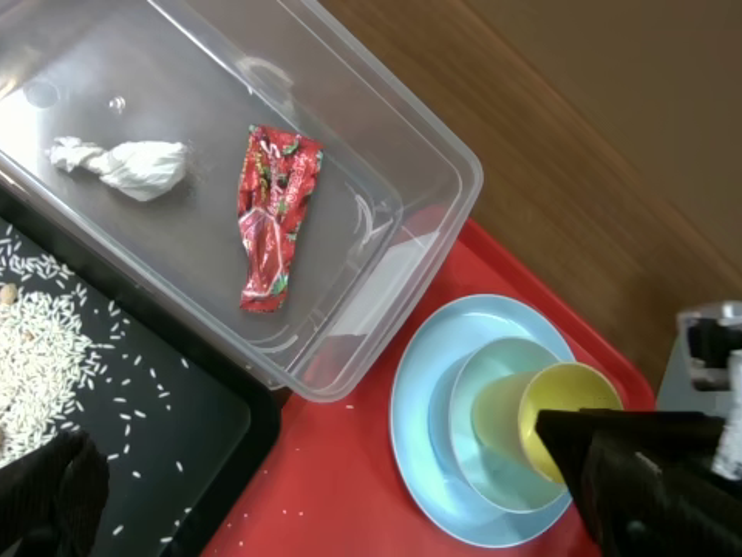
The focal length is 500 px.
1. How far are you from the black tray at (215, 432)? Measure from the fingertips.
About 24.6 centimeters
2. how far till the fingertips are even with the red tray at (325, 503)
About 16.5 centimeters
3. Would lining up on the red tray at (325, 503) mean heading right? Yes or no?
No
4. Is the red wrapper at (280, 167) still farther away than 50 centimeters along the line the tool tip is pointing? Yes or no?
No
